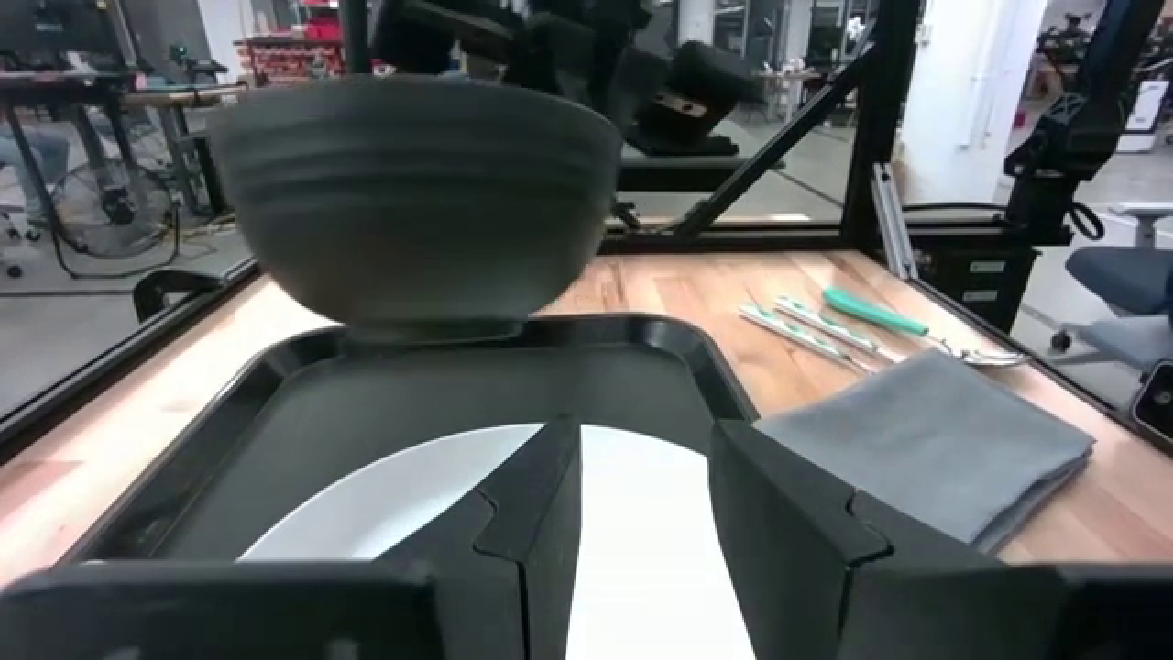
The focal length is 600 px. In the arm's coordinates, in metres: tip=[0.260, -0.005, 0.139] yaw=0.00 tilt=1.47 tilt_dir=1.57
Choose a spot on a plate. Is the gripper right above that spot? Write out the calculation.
Plate: at (624, 532)
Spot straight below the gripper: below the image
Error right in the image ≈ 0.005 m
Error up in the image ≈ 0.137 m
Image right, in the arm's axes = (cos(yaw), sin(yaw)) = (cos(0.00), sin(0.00)) = (1.000, 0.000)
Image up, in the arm's axes = (-sin(yaw), cos(yaw)) = (0.000, 1.000)
Move = error right * image right + error up * image up = 0.005 * (1.000, 0.000) + 0.137 * (0.000, 1.000) = (0.005, 0.137) m
Target = tip + move = (0.260, -0.005) + (0.005, 0.137) = (0.265, 0.132) m
Distance to move = sqrt(0.005^2 + 0.137^2) = 0.137 m
Lined up (within 0.02 m)? 0.137 >= 0.02, so no
